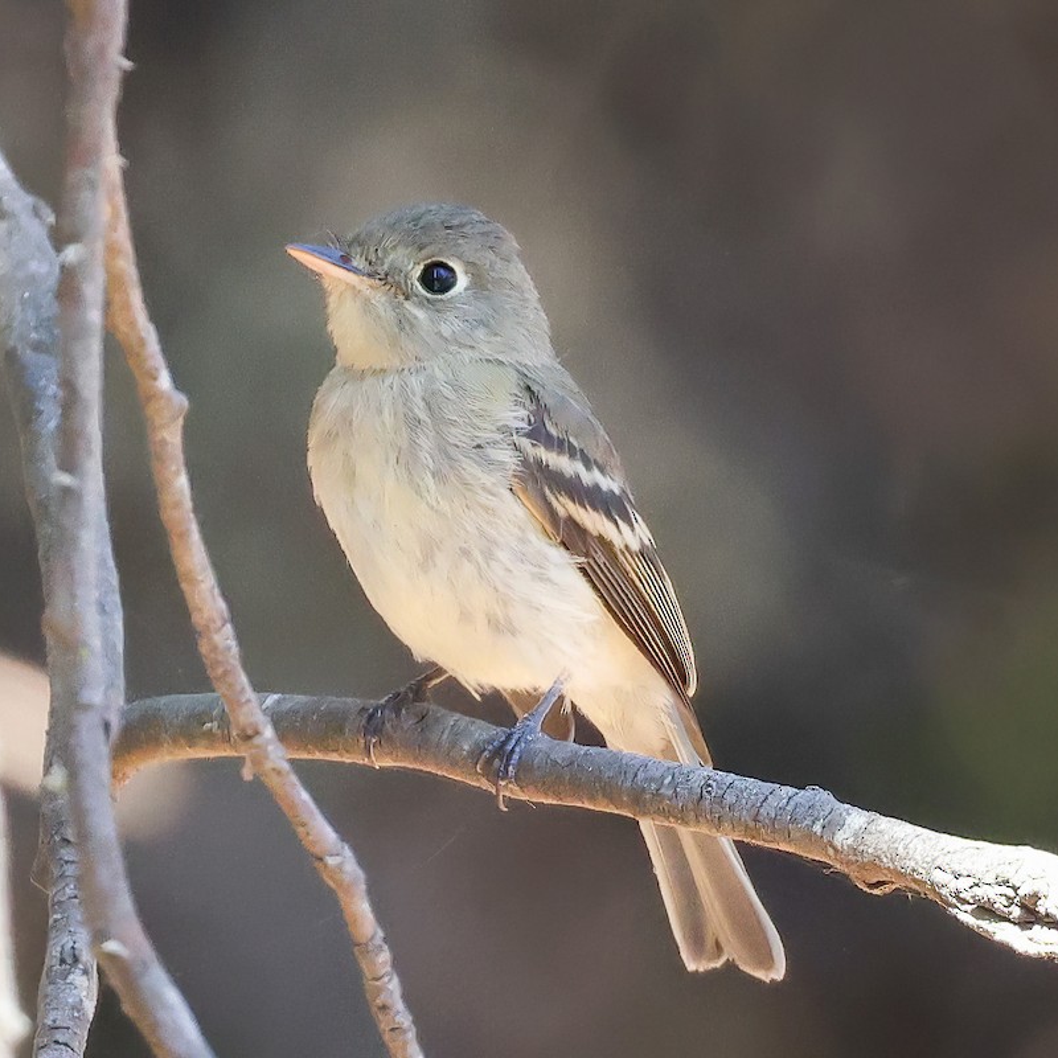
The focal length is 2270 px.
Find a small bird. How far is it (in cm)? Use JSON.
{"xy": [509, 529], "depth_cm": 31.6}
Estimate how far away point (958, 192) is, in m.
0.352
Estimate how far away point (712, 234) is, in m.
0.353
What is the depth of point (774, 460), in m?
0.355
